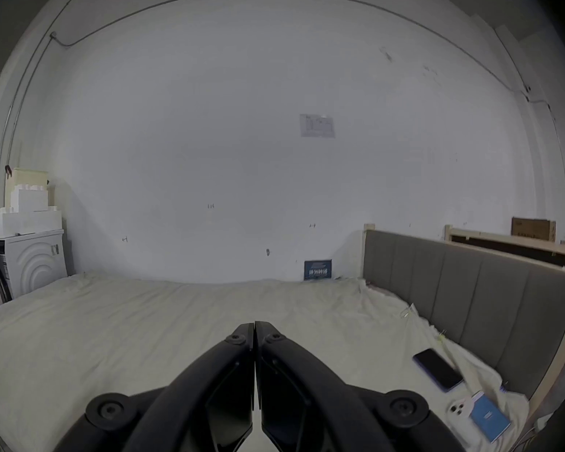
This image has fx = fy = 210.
The depth at point (239, 235) is 1.204 metres.
The range from the camera to point (206, 275) is 1.196 metres.
Point (90, 225) appears at a camera distance of 1.085 metres.
